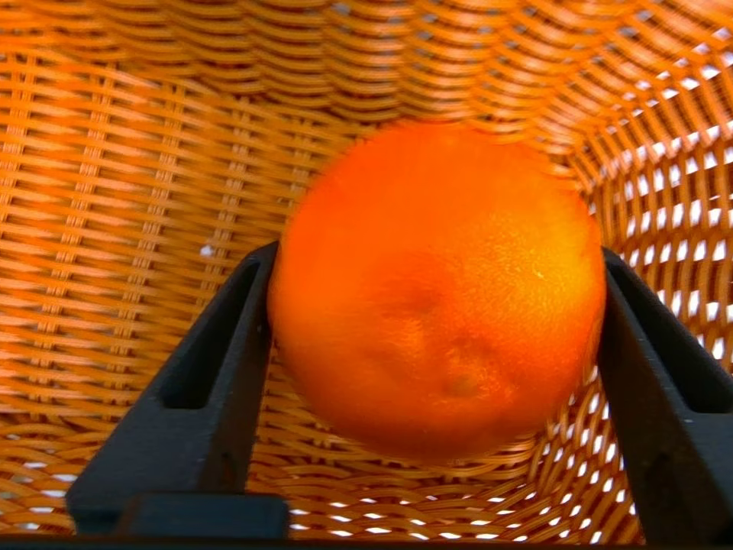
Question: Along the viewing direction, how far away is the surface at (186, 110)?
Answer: around 17.2 centimeters

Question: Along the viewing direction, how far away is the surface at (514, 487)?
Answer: around 17.7 centimeters

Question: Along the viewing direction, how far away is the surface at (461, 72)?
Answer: around 14.5 centimeters

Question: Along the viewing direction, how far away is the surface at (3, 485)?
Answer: around 14.7 centimeters

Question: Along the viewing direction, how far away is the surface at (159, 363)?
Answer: around 17.0 centimeters

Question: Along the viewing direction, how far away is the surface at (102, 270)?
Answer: around 16.9 centimeters

